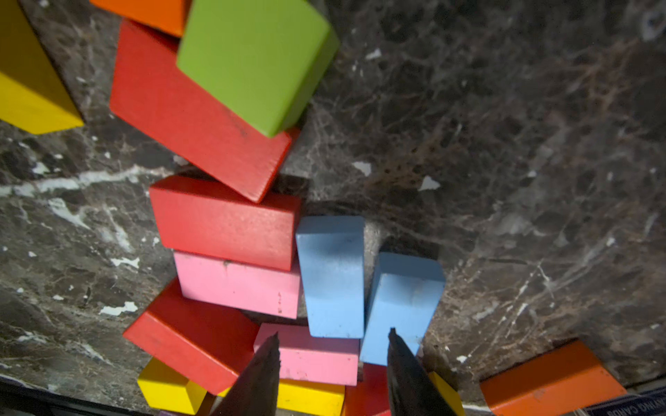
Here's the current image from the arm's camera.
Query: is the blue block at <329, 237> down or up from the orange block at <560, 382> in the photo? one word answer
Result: up
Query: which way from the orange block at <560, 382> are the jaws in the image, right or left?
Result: left
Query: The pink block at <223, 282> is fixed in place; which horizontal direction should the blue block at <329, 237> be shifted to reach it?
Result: left
